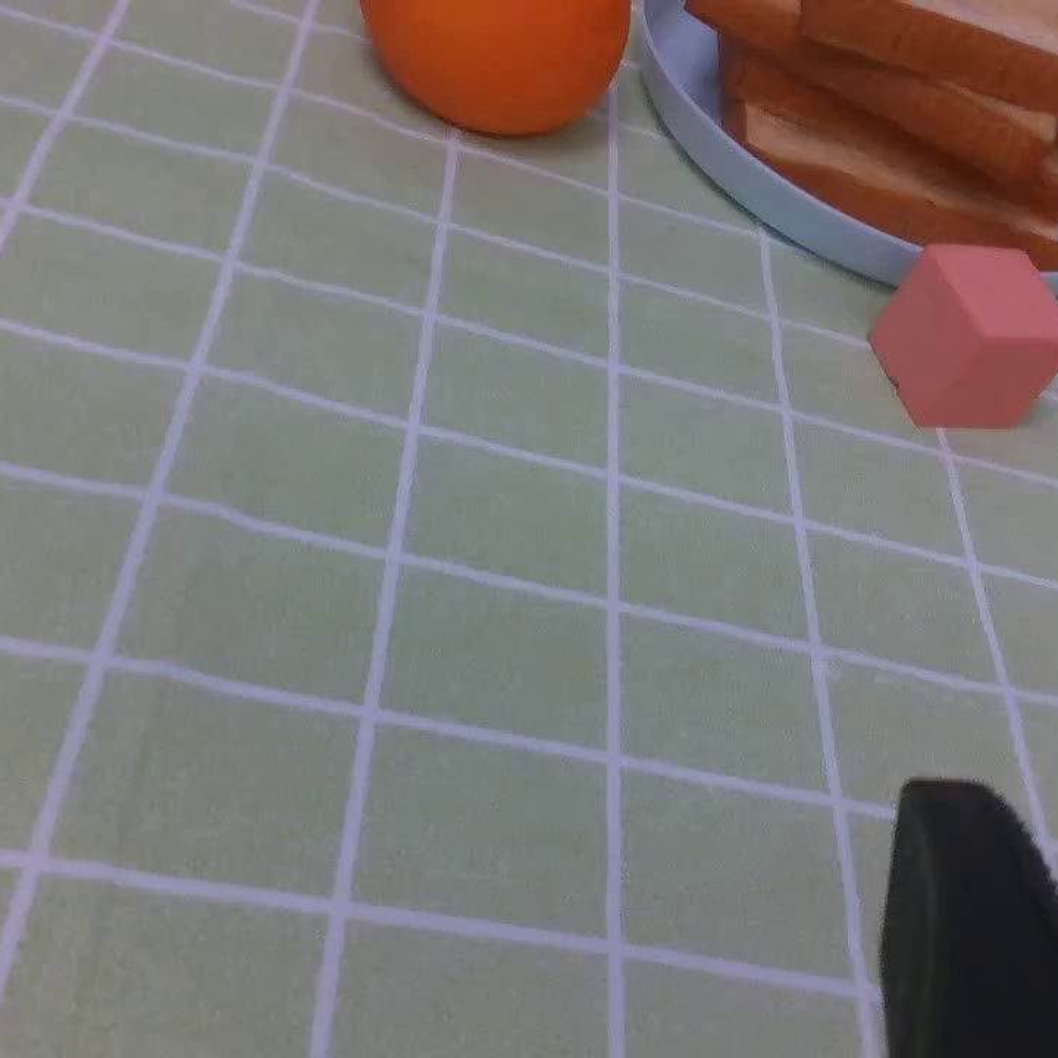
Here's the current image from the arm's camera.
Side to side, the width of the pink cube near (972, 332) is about 0.047 meters.
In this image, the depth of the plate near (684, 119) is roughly 0.398 meters.
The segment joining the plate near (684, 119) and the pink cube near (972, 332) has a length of 0.117 meters.
